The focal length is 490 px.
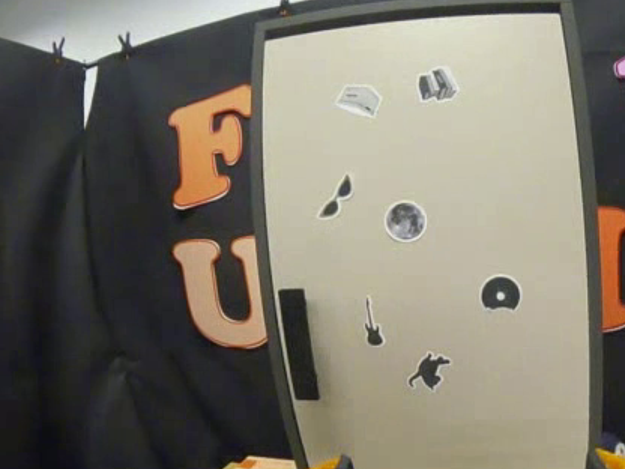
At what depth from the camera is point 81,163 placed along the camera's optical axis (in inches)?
50.56

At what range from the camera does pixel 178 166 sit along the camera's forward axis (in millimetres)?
1187

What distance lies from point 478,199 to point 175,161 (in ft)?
3.026

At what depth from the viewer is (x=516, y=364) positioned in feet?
1.418

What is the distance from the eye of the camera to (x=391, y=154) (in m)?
0.462

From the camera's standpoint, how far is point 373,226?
0.470 meters

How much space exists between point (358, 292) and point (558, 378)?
0.222m

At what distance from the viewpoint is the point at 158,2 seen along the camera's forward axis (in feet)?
4.514

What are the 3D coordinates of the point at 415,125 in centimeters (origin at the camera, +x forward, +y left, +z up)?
(45.4, -9.4, 12.0)

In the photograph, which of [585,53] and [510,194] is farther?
[585,53]

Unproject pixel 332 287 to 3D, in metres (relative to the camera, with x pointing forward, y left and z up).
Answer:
(0.484, -0.019, -0.060)

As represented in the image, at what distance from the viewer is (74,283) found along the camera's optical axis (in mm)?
1198

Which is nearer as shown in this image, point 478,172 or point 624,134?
point 478,172

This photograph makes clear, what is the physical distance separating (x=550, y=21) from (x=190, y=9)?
4.042 feet

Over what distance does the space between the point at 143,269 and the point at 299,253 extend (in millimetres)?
863

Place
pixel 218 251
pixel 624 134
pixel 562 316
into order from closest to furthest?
pixel 562 316 < pixel 624 134 < pixel 218 251

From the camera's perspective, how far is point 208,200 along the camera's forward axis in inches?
45.16

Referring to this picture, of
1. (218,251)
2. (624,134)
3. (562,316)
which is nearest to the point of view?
(562,316)

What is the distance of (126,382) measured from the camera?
1.192 metres

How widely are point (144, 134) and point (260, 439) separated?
3.027 ft

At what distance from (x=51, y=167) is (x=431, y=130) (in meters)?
1.110

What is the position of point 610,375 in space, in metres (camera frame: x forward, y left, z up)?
(0.880, -0.628, -0.355)

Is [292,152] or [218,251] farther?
[218,251]
